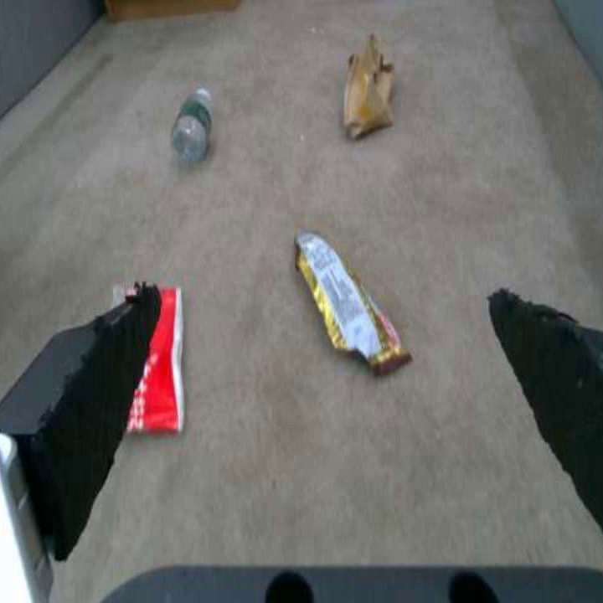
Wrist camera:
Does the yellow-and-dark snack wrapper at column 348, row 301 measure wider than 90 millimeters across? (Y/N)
N
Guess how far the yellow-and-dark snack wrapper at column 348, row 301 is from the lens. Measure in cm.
approximately 44.7 centimeters
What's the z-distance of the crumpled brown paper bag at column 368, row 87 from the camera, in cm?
approximately 67.4 centimeters
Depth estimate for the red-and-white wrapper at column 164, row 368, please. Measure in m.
approximately 0.444 meters
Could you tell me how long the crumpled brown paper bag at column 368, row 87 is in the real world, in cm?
approximately 16.5 centimeters
